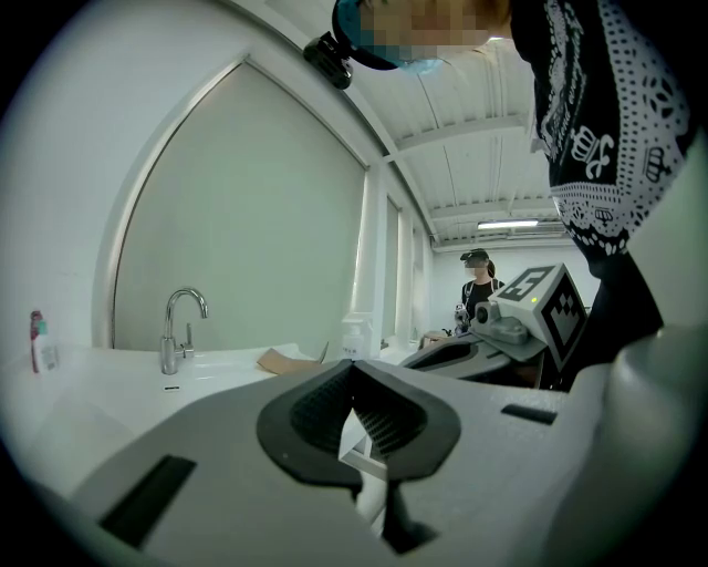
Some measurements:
(1) How far does the surface at (311,278) sit from the surface at (202,329)? Roughly is fine. Write numbers in words.
Solution: twenty-eight inches
(2) What's the range from the camera to the surface at (260,216)? Roughly is fine. Write numbers in words.
Solution: thirty-one inches
(3) The surface at (202,329) vs the surface at (480,237): is the first one nearer the camera?
Solution: yes
(4) Is the surface at (311,278) more distant from the camera than 20 inches?
Solution: yes
